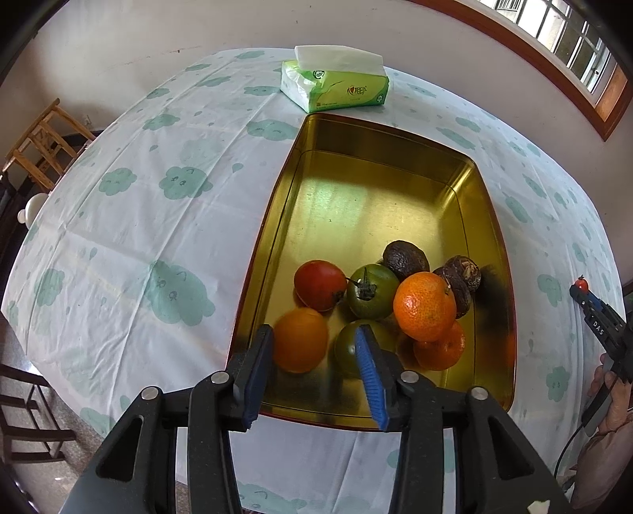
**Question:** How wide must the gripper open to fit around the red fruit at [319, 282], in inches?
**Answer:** 1.3 inches

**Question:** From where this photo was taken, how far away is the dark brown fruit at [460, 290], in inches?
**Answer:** Depth: 5.5 inches.

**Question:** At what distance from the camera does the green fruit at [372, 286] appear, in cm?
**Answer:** I'd estimate 14.2 centimetres.

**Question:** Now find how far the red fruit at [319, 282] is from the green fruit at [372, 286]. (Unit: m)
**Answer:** Just about 0.032 metres.

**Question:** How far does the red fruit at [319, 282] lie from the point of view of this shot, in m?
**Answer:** Depth: 0.147 metres.

